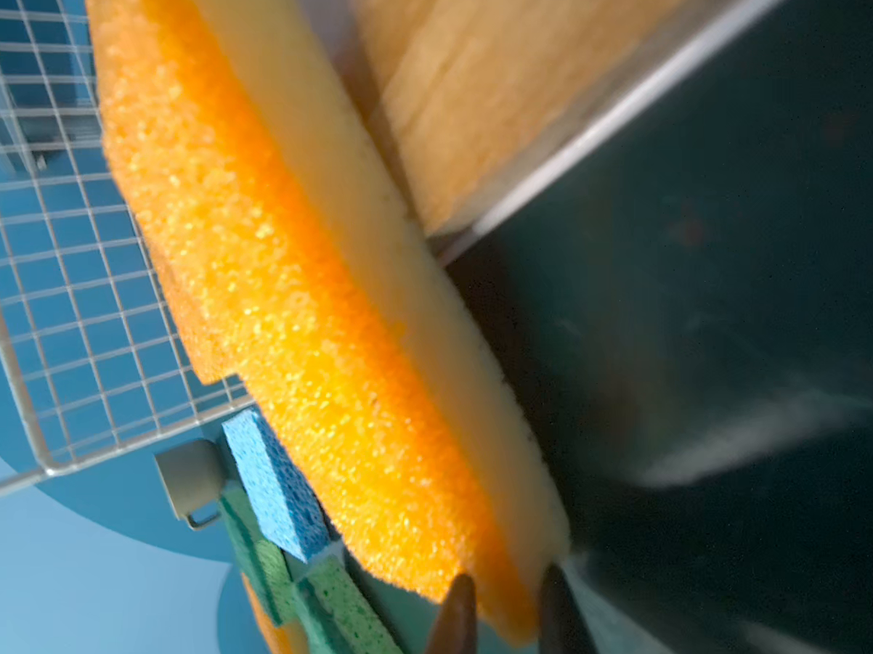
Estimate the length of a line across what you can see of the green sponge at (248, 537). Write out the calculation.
Real size ~ 12.9 cm
Endpoints: (223, 490), (292, 618)
Size in the image = sqrt((292 - 223)**2 + (618 - 490)**2) = 145 px
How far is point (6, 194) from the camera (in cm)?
54.6
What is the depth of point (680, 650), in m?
0.081
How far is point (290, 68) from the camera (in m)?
0.074
